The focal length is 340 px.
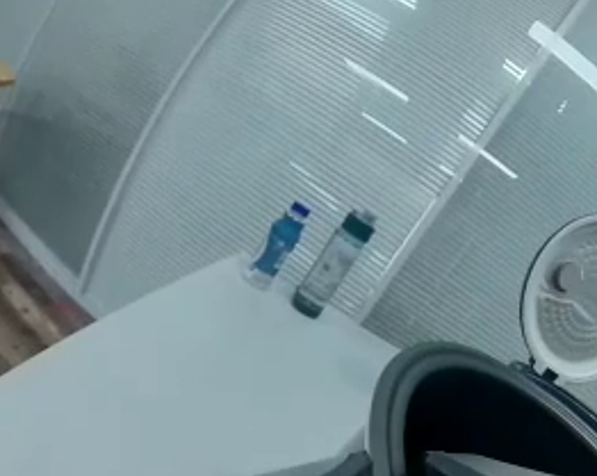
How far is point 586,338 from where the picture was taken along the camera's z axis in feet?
1.290

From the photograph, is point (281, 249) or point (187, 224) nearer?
point (281, 249)

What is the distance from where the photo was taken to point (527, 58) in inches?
39.34

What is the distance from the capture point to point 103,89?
1470 mm

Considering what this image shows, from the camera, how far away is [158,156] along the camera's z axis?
1.394 metres

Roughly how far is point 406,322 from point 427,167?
54.9 centimetres

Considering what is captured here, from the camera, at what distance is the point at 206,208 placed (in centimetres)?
134.0

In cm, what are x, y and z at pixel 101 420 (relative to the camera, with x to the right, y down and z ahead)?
(-18.0, 15.0, 27.3)

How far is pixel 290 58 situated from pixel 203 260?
81.0 centimetres

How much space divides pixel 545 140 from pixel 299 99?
0.881 m

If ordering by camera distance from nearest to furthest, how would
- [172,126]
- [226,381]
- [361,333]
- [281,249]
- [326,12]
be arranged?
[226,381]
[281,249]
[361,333]
[326,12]
[172,126]

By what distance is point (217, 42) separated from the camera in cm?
132.0

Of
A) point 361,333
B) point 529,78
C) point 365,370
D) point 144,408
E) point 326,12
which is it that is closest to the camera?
point 144,408

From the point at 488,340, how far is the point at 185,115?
1.423 metres

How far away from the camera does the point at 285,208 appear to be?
1.250m

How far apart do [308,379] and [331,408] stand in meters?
0.064

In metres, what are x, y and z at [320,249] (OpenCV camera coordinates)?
(0.074, 0.039, 1.220)

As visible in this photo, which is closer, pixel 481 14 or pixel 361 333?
pixel 361 333

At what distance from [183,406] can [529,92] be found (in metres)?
1.325

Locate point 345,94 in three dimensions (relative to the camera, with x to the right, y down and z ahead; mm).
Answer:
(146, -506, 1184)

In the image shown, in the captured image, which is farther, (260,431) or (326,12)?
(326,12)

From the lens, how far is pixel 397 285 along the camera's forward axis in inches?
45.20

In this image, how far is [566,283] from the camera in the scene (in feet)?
1.273
